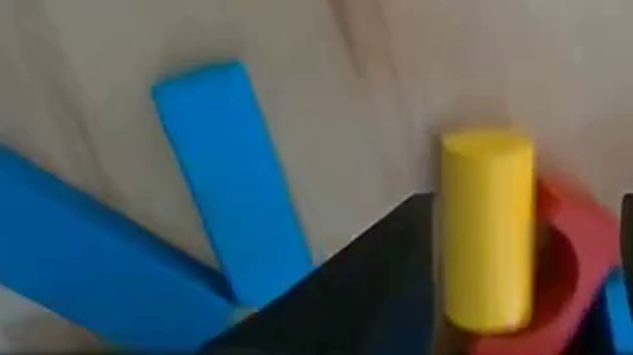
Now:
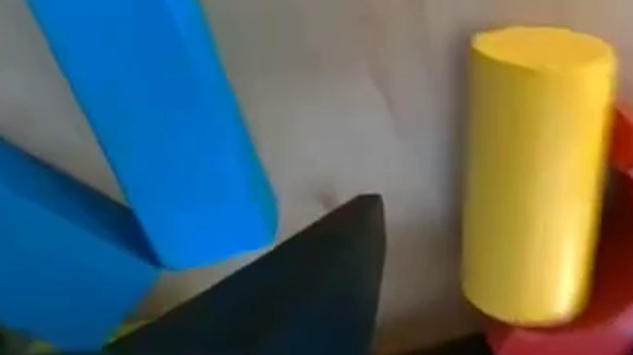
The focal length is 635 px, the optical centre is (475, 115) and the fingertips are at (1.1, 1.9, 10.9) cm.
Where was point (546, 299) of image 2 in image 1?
[503, 314]
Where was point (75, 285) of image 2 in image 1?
[183, 322]
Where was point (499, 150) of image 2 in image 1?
[463, 211]
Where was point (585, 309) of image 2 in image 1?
[529, 320]
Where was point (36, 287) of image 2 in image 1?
[157, 324]
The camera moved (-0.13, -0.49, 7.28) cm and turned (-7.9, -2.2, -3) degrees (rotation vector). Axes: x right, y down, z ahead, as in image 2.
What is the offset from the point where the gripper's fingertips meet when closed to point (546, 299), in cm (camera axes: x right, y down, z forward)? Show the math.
In image 1: (503, 314)
Lens distortion: small
Corrected for the turn = (503, 314) rotated by (7.9, 2.2, 3) degrees = (518, 223)
Parallax in y = 223 - 299 = -76 px
Pixels from centre = 223 - 115 = 108 px
Depth = (focal length * move down - pixels from centre * move ahead) / parallax = (635 * (-0.49) - 108 * 7.28) / (-76) = (-311.15 - 786.24) / (-76) = -1097.39 / (-76) = 14.4 cm
Right of the camera = (x - centre x) * depth / focal length = (546 - 475) * 14.4 / 635 = 1.6 cm
Down from the camera = (y - centre y) * depth / focal length = (299 - 115) * 14.4 / 635 = 4.2 cm
From the fingertips = (right, down, depth) - fingertips = (1.6, 4.2, 14.4) - (1.1, 1.9, 10.9) = (0.5, 2.3, 3.5) cm
If I closed now, would that point be between the fingertips? no
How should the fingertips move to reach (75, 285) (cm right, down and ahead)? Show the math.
In image 1: (183, 322)
Lens distortion: small
Corrected for the turn = (183, 322) rotated by (7.9, 2.2, 3) degrees = (213, 212)
Parallax in x = 213 - 75 = 138 px
Pixels from centre = 213 - 475 = -262 px
Depth = (focal length * move right - pixels from centre * move ahead) / parallax = (635 * (-0.13) - (-262) * 7.28) / 138 = (-82.55 - (-1907.36)) / 138 = 1824.81 / 138 = 13.2 cm
Right of the camera = (x - centre x) * depth / focal length = (75 - 475) * 13.2 / 635 = -8.3 cm
Down from the camera = (y - centre y) * depth / focal length = (285 - 115) * 13.2 / 635 = 3.5 cm
From the fingertips = (right, down, depth) - fingertips = (-8.3, 3.5, 13.2) - (1.1, 1.9, 10.9) = (-9.4, 1.6, 2.3) cm
If I closed now, would that point be between the fingertips? no
